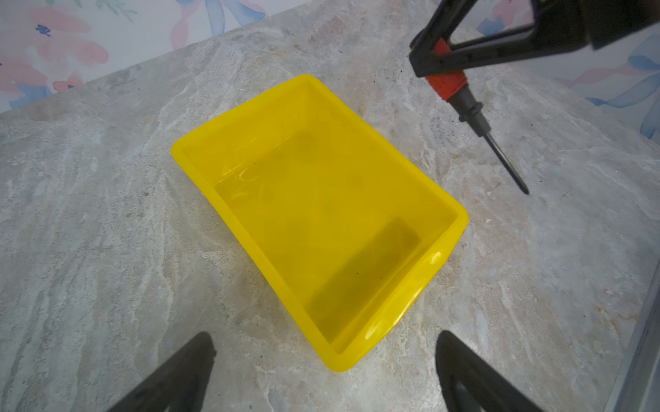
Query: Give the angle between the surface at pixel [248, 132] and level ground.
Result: 89°
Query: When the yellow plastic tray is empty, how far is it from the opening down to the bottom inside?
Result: 0.071 m
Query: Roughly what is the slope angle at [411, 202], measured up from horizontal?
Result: 89°
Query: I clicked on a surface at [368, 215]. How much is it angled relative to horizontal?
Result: 2°
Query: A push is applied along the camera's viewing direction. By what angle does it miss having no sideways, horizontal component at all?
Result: 28°
